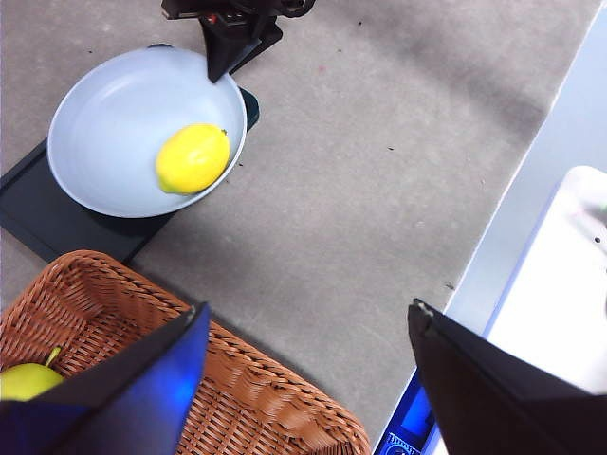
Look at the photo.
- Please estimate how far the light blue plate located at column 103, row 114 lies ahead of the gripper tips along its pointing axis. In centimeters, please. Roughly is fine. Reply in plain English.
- The forward offset of the light blue plate located at column 103, row 114 from the gripper's fingertips along the tool axis is 38 centimeters.
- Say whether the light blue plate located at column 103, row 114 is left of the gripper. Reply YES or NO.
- YES
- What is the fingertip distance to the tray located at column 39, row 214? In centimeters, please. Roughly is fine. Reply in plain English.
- The distance separating the tray located at column 39, row 214 from the fingertips is 41 centimeters.
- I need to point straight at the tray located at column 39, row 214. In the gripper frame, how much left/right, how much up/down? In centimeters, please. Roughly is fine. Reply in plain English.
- To line the gripper up with the tray located at column 39, row 214 in its own frame, it should move 27 centimeters left and 7 centimeters down.
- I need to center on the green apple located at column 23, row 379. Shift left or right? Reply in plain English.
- Relative to my fingers, the green apple located at column 23, row 379 is on my left.
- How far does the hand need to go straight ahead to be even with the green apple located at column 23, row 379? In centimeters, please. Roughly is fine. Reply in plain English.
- The approach-axis offset between the TCP and the green apple located at column 23, row 379 is 14 centimeters.
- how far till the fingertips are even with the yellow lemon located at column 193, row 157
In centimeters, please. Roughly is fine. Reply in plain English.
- To be level with the yellow lemon located at column 193, row 157, the gripper must still advance 29 centimeters.
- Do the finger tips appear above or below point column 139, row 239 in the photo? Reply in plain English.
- In the photo, the finger tips are below point column 139, row 239.
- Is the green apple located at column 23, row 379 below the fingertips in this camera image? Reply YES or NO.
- YES.
